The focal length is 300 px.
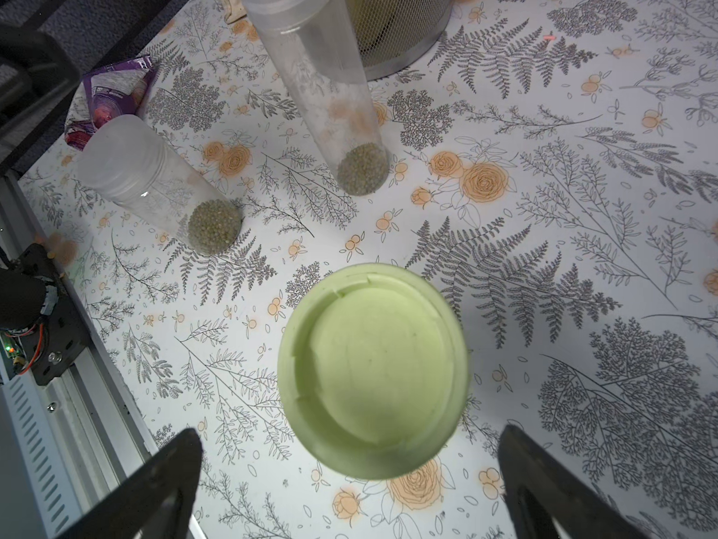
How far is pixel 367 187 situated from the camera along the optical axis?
30.3cm

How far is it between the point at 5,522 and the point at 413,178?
0.52 m

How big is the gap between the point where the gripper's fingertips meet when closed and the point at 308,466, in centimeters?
17.9

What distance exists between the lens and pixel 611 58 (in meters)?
0.30

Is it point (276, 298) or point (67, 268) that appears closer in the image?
point (276, 298)

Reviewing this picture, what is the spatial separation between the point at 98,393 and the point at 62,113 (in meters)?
0.50

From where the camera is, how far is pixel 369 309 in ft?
0.44

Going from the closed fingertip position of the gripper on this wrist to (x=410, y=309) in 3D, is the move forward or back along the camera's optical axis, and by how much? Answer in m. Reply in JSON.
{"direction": "forward", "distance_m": 0.034}

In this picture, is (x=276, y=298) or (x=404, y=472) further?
(x=276, y=298)

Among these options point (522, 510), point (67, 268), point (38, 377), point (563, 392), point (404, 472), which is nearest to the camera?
point (522, 510)

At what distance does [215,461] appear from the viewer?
0.26 m

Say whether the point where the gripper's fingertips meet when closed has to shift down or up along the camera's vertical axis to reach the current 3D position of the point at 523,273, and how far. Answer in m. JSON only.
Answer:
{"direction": "up", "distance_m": 0.048}

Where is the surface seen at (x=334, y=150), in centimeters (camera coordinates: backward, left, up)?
(-25.2, 2.1, 9.3)

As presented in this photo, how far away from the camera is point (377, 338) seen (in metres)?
0.13

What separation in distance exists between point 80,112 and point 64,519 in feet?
1.61

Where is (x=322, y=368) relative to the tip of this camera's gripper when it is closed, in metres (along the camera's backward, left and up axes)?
(-0.036, 0.012, 0.011)

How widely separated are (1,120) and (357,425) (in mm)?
168

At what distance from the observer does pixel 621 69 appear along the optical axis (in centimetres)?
29.3

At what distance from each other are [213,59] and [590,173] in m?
0.51

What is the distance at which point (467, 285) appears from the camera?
25.9 cm

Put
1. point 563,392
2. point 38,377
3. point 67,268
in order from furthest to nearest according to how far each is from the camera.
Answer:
point 67,268, point 38,377, point 563,392

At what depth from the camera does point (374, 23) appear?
34.7 centimetres

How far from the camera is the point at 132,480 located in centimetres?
7.0

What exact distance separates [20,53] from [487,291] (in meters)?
0.28

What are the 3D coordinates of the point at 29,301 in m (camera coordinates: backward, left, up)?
(-0.331, 0.383, -0.035)

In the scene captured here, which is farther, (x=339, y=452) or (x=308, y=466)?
(x=308, y=466)

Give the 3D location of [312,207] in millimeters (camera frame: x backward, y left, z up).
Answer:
(-322, 50, 62)
